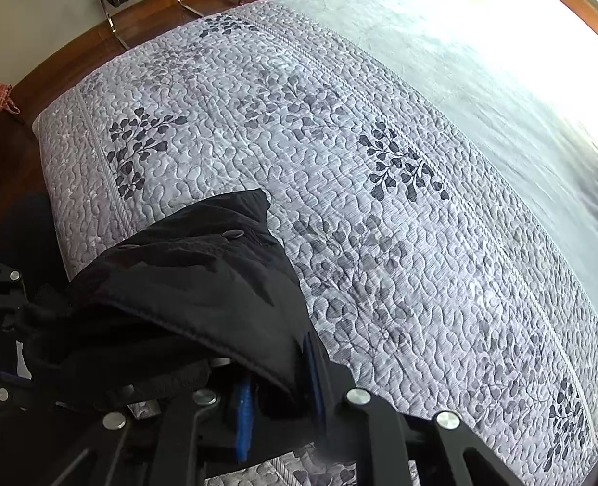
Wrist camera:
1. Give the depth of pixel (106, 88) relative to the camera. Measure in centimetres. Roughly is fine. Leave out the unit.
50
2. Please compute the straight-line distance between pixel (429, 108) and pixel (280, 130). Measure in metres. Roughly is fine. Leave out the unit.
0.34
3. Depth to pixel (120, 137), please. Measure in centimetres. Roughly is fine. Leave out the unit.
45
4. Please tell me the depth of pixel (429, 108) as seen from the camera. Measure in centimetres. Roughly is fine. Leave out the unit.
54
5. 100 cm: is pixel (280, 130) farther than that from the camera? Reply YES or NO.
NO
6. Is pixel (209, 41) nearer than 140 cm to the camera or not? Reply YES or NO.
YES
